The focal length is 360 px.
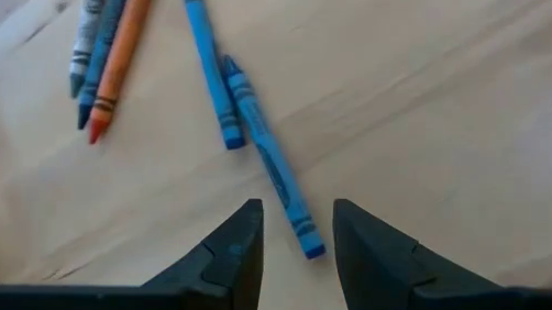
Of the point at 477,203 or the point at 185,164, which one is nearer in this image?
the point at 477,203

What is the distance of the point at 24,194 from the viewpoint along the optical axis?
0.622ft

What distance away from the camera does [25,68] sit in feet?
0.634

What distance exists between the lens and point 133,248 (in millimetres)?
168

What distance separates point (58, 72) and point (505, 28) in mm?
207

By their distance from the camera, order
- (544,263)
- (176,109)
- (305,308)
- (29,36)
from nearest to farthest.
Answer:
(544,263)
(305,308)
(176,109)
(29,36)

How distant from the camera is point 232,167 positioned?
0.511ft

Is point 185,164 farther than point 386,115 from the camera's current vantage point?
Yes

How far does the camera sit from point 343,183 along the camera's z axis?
142mm

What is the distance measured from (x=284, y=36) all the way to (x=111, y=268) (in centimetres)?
13.6

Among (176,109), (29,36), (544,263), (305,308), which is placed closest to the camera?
(544,263)

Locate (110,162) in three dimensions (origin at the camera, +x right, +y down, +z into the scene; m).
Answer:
(-0.082, 0.004, 0.174)

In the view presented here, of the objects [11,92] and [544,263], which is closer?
[544,263]

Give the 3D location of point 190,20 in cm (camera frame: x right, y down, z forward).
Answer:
(-3.8, -6.0, 15.7)

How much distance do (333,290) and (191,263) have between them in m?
0.092

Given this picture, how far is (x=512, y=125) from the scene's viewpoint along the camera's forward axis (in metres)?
0.126

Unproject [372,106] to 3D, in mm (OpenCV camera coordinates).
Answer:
(38, -19, 140)

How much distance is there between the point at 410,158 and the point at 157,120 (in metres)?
0.113

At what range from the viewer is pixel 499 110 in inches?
5.03

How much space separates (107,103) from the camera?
0.170 metres

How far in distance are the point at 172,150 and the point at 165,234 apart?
39mm

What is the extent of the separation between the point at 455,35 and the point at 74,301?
14.4 cm

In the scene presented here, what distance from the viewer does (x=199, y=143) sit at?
0.527 ft
